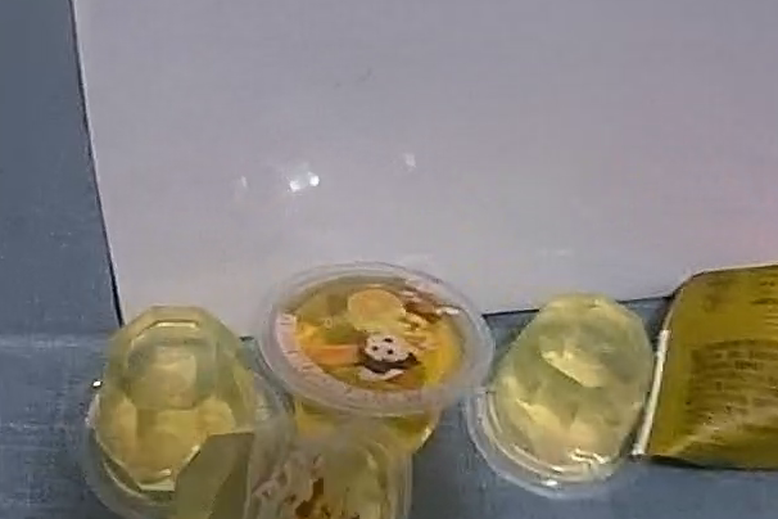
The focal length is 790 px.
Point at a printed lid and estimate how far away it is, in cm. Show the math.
Position in the image: (358, 338)
Edge pixels: (258, 341), (492, 341)
Span in pixels = 492 - 258 = 234 px
Real span ~ 4.8 cm
Distance from the camera = focal length * real span / span in pixels = 790 * 4.8 / 234 = 16.2 cm
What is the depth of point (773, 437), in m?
0.157
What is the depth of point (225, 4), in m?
0.124
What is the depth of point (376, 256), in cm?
17.7
